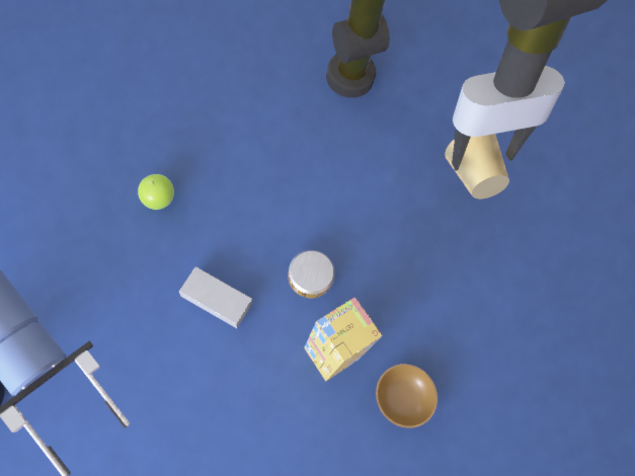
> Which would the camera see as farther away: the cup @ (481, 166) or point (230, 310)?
Point (230, 310).
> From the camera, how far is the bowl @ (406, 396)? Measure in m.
1.009m.
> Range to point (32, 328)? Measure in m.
0.574m.
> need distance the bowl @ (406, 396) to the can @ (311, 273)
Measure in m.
0.270m.
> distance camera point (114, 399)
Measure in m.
0.955m.
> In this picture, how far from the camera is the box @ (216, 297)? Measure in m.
1.007m.
